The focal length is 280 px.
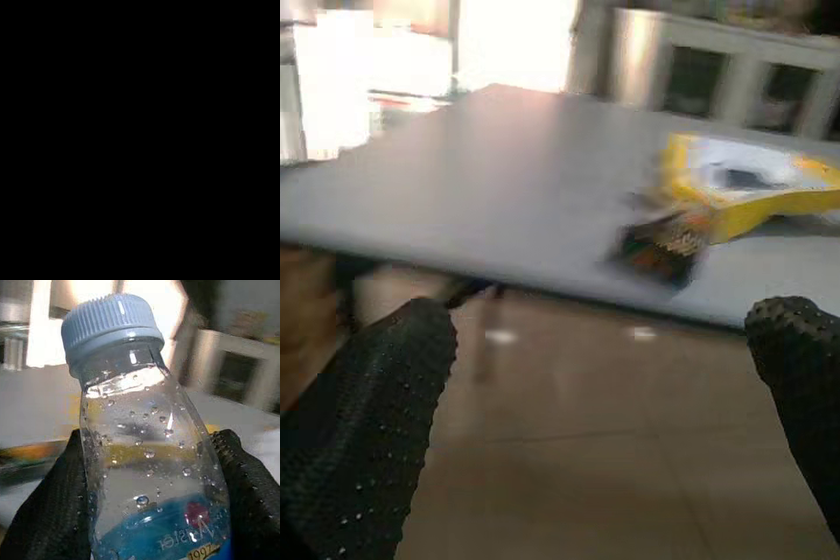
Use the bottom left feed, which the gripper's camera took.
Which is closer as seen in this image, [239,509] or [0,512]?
[239,509]

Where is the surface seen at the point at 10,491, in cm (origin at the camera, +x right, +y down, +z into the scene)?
(-12.8, 7.1, 26.9)

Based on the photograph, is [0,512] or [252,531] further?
[0,512]

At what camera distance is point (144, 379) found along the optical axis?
0.078m

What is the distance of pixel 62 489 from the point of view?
0.066 meters

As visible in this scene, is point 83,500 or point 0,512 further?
point 0,512

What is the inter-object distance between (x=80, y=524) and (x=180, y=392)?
0.151ft

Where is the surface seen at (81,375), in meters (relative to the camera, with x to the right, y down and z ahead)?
(-0.017, -0.013, 0.081)

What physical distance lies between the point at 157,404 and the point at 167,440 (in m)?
0.010

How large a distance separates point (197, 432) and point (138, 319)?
35 mm

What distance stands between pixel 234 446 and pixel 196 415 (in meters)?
0.014

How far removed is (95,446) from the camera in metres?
0.076

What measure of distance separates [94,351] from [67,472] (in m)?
0.033

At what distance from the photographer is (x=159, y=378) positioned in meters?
0.080

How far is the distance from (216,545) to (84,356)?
58mm

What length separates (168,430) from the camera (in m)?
0.077

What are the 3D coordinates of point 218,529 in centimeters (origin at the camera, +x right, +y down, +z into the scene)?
(1.8, 2.6, 6.5)

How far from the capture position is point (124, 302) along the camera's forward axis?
77 millimetres

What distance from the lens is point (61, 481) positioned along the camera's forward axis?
68mm

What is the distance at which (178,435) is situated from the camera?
0.077 metres

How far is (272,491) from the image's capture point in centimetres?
6.4
